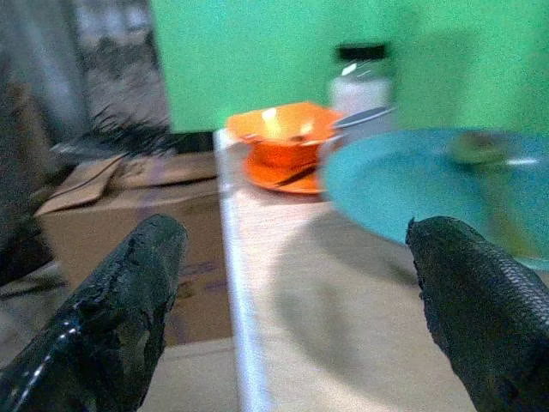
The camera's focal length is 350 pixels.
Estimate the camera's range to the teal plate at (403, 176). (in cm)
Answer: 31cm
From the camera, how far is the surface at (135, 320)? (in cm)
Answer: 7cm
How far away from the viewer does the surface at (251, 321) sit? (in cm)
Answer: 24cm
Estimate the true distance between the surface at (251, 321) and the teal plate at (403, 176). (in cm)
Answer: 18cm
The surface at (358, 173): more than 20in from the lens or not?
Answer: no
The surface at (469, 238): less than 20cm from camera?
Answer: yes
